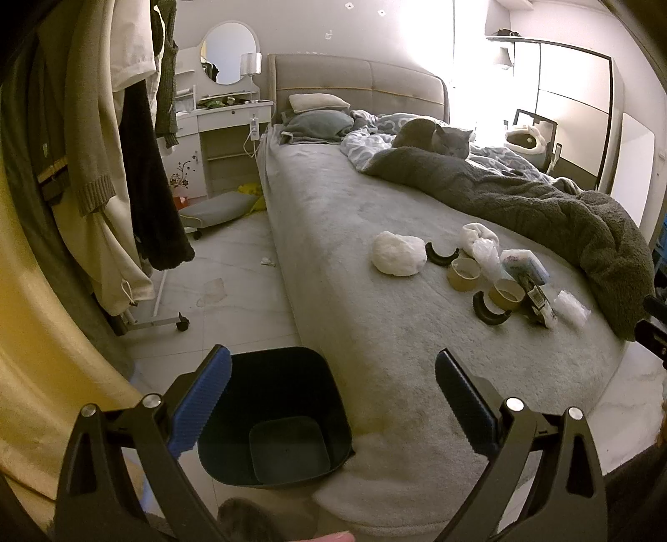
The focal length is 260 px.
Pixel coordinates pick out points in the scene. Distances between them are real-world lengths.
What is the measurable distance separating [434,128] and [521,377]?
68.4 cm

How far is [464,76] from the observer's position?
1.664 meters

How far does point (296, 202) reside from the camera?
619mm

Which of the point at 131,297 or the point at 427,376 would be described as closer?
the point at 427,376

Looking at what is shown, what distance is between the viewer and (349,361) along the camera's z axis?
0.297 metres

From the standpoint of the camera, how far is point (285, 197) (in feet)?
2.475

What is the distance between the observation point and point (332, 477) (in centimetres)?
27.2

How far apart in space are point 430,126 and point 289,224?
0.506 m

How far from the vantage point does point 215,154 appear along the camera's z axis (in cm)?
148.3

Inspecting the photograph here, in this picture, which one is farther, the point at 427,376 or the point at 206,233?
the point at 206,233

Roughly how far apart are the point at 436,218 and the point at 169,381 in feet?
2.674

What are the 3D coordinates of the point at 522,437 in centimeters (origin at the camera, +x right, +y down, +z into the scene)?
(5.4, 4.6, 4.6)

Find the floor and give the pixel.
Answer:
(234, 309)

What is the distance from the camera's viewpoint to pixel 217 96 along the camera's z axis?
130.3 cm

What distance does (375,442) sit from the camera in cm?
22.5

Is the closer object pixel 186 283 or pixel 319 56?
pixel 186 283

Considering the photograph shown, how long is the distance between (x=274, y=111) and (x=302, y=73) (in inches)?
13.83

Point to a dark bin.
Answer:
(275,413)

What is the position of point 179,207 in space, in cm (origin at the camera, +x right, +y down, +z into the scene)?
(-93.8, -42.2, 134.3)
